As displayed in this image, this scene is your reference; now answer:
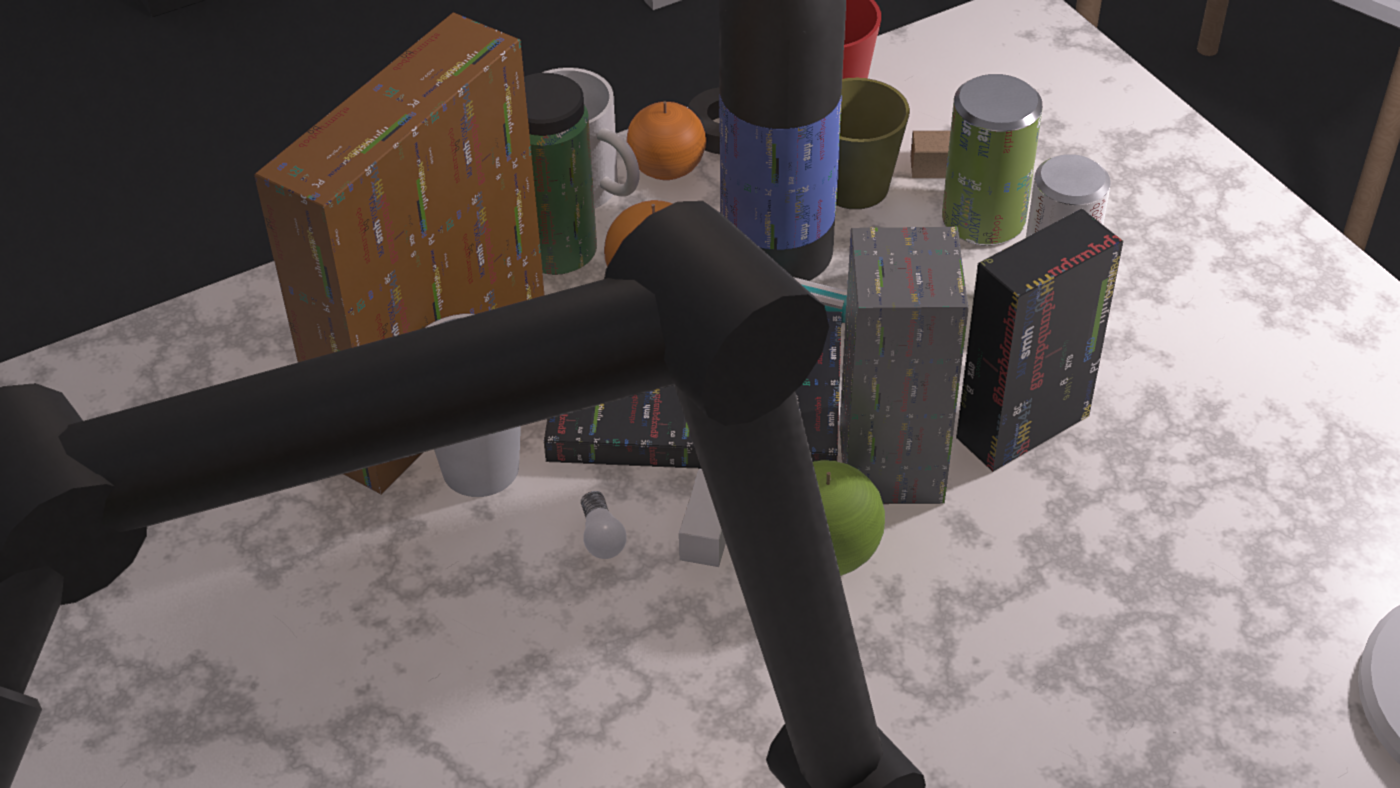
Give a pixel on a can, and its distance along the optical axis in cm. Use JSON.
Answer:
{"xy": [991, 158], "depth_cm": 147.0}

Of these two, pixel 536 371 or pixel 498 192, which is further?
pixel 498 192

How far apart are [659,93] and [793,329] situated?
6.626 ft

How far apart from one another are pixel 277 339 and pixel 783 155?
15.84 inches

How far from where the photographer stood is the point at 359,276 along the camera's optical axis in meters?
1.240

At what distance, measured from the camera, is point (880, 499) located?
1.298 m

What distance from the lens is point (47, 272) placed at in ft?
8.060

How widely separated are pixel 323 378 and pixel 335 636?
609 millimetres

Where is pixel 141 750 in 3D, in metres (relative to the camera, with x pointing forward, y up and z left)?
(1.233, -0.222, 0.348)

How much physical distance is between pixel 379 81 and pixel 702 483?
34.0cm

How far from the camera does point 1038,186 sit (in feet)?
4.556

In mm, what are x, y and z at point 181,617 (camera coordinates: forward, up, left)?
(1303, -147, 341)

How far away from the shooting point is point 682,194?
1.585 metres

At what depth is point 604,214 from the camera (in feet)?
5.149

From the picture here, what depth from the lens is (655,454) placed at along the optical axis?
1.378 metres

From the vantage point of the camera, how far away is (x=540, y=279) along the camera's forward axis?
56.76 inches

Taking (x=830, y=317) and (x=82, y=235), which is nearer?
(x=830, y=317)

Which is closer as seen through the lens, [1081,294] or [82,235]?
[1081,294]
